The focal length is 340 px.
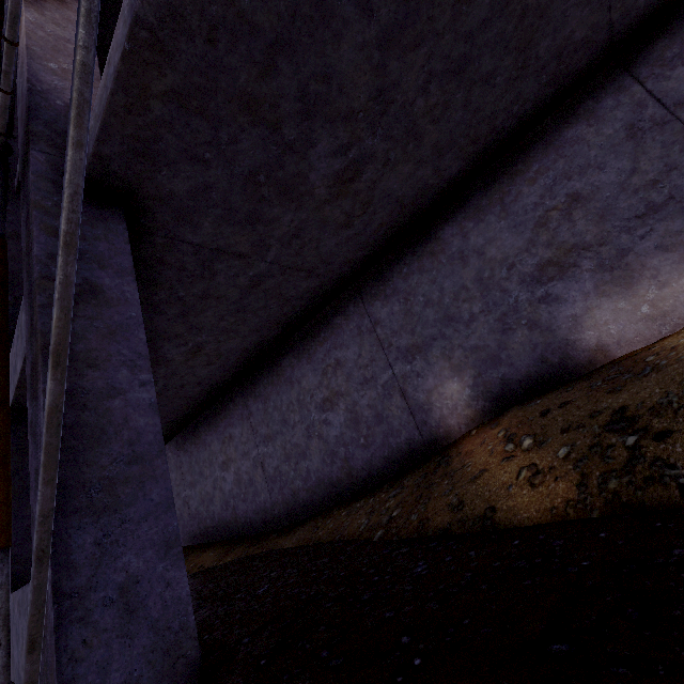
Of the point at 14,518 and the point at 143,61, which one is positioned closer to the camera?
the point at 143,61

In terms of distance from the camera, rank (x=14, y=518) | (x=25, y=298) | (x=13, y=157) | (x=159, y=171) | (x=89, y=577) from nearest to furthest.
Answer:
(x=89, y=577), (x=25, y=298), (x=159, y=171), (x=14, y=518), (x=13, y=157)

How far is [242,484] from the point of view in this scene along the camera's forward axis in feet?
26.1

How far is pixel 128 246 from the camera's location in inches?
113

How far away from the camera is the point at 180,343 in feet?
18.4

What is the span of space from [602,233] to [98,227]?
189 inches

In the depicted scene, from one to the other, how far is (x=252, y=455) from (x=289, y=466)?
1.28 m

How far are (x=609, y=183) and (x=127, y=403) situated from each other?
4.88 meters

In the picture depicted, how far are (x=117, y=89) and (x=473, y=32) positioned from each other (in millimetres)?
2790

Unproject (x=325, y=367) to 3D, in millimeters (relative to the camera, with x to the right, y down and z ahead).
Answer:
(-303, 460, 6266)

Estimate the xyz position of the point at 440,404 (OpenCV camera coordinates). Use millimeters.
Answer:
(1374, 869, 4754)

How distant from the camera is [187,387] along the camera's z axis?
7348 millimetres

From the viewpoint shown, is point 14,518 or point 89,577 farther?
point 14,518

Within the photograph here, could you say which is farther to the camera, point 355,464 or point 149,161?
point 355,464

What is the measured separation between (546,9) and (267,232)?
321 centimetres

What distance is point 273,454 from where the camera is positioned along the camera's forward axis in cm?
722

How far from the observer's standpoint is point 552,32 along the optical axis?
306 centimetres

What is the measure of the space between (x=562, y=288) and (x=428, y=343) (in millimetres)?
1758

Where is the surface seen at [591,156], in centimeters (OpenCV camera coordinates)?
(269, -200, 369)

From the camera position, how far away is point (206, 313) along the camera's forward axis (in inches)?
201

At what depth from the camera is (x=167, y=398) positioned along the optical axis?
24.5 feet

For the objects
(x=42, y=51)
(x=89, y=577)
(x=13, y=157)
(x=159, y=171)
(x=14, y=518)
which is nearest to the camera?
(x=89, y=577)

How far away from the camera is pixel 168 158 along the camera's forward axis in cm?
286
